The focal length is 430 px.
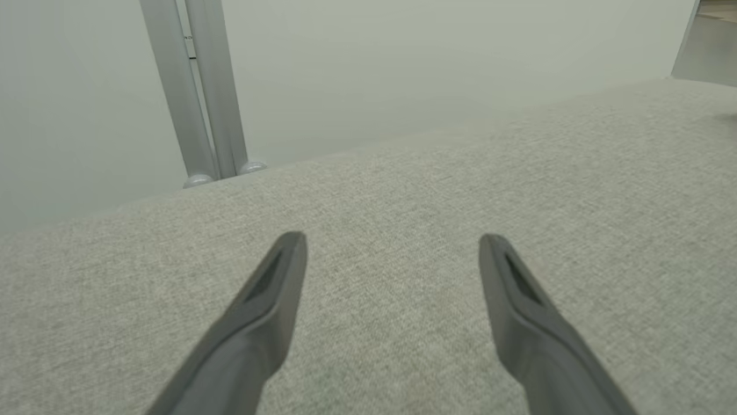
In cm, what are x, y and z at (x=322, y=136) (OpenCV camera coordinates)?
(-6.2, -9.7, 59.2)

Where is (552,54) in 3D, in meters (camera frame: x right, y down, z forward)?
(0.316, -0.261, 0.731)

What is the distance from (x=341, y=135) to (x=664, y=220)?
0.46 metres

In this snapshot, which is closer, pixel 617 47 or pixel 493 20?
pixel 493 20

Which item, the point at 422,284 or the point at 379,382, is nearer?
the point at 379,382

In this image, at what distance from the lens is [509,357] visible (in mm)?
84

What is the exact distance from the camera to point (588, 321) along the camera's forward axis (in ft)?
0.46

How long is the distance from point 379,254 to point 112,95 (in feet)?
1.34

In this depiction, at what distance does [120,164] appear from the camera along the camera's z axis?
482 millimetres

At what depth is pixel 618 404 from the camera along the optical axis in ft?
0.20

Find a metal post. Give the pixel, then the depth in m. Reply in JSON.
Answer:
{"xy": [178, 54], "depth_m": 0.466}

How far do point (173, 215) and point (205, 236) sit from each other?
0.03 m

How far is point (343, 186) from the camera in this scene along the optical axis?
9.20 inches

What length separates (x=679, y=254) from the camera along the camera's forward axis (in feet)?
0.56

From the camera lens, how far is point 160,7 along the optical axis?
1.439 feet

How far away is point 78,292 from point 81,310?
1.2 centimetres

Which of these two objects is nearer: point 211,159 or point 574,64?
point 211,159

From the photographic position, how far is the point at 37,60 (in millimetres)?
406
